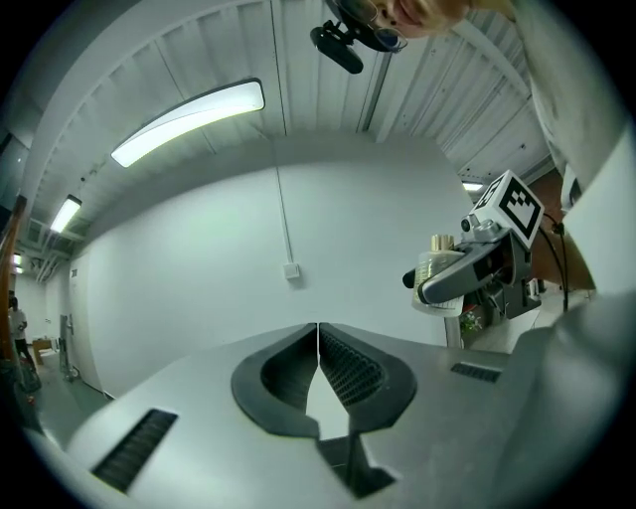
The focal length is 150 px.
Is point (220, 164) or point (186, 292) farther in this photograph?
point (220, 164)

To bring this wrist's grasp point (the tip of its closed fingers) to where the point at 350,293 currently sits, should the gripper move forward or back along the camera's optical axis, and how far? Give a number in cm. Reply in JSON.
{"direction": "forward", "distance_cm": 77.5}

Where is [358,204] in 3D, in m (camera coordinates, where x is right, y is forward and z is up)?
(0.287, 1.025, 0.353)

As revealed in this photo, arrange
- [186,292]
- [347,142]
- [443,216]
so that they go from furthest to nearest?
[347,142] → [443,216] → [186,292]

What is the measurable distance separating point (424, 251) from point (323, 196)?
2.779ft

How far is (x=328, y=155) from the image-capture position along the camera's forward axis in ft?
3.686

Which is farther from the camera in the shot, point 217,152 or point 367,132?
point 367,132

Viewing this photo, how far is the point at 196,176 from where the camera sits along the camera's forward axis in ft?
3.424

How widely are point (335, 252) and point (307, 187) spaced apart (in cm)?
51.8

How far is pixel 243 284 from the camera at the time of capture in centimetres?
87.0

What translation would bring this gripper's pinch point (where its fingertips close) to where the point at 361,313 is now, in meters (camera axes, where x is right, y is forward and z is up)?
(0.255, 0.751, -0.314)

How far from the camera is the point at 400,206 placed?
104.6cm

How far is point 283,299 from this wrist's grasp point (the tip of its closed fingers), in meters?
0.812

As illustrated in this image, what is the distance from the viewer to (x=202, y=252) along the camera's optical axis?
90.2 centimetres

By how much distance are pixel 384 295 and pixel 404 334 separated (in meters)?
0.311

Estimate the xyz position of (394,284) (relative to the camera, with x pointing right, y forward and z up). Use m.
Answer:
(0.496, 0.909, -0.205)

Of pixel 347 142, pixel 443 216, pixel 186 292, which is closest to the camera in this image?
pixel 186 292

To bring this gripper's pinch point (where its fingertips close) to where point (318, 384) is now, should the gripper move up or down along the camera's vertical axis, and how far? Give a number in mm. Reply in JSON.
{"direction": "down", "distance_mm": 706}

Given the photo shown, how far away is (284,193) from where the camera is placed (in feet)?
3.348

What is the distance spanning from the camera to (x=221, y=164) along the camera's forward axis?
3.525 ft

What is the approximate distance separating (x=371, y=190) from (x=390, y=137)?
0.817 meters

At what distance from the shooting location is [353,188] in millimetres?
1055

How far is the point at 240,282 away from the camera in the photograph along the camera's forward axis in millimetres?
871

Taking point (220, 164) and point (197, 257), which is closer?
point (197, 257)

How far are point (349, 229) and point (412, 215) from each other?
0.548 metres

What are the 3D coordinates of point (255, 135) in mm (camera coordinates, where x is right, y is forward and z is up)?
(-564, 1099, 1072)

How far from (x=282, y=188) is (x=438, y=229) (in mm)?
1273
